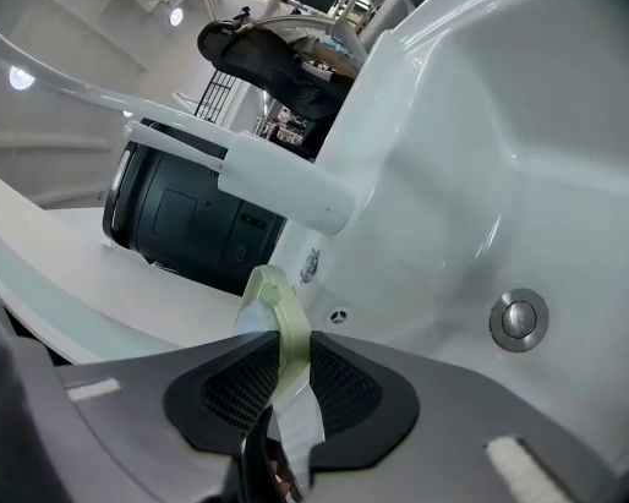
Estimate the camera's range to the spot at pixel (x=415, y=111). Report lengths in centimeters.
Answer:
Roughly 12.0 cm from the viewpoint.
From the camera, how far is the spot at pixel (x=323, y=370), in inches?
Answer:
That's 3.6 in.
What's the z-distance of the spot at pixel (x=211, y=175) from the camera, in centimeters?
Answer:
That's 50.0 cm.
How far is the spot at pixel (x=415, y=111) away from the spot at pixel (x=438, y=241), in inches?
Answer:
About 4.5 in.
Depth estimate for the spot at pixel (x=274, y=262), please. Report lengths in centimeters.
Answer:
I'd estimate 25.0 cm.
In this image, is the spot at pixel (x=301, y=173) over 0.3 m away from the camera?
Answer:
no
